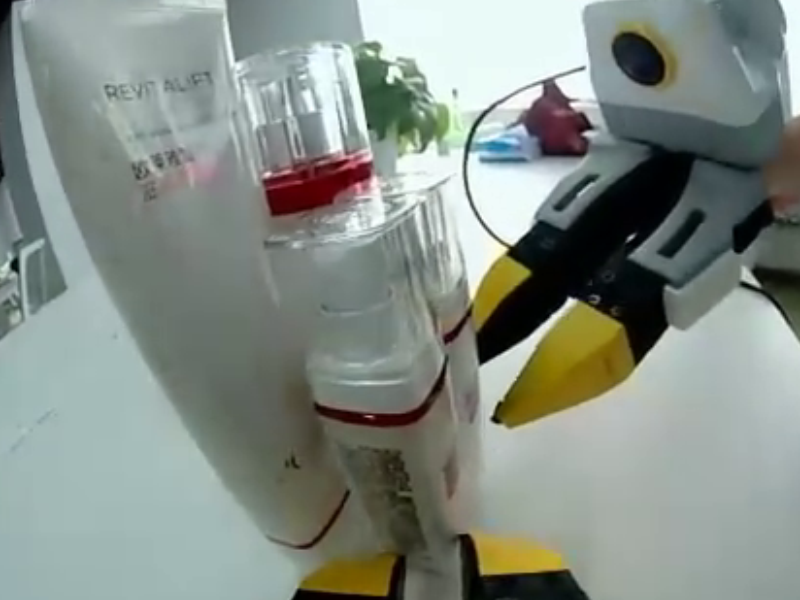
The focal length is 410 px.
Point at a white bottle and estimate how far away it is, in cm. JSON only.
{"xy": [377, 371], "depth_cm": 7.9}
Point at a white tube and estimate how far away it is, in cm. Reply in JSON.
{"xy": [131, 66], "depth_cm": 5.1}
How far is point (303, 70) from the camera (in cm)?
9.8
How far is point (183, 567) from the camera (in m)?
0.139
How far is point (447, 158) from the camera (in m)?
1.075
